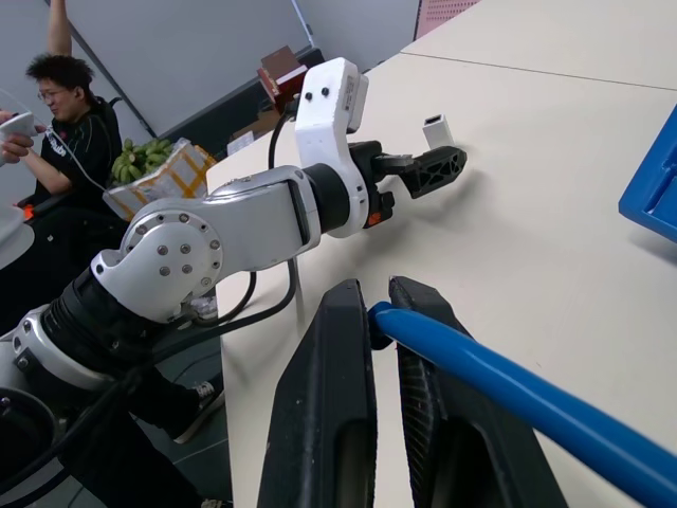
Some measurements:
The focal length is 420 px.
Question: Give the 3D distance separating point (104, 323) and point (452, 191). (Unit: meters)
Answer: 0.26 m

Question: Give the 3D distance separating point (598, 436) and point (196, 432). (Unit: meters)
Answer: 1.34 m

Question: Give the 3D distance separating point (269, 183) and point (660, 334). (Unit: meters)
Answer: 0.21 m

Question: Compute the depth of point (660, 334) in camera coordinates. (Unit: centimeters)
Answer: 19 cm

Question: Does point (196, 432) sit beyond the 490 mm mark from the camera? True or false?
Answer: true

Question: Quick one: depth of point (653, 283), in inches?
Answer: 8 in

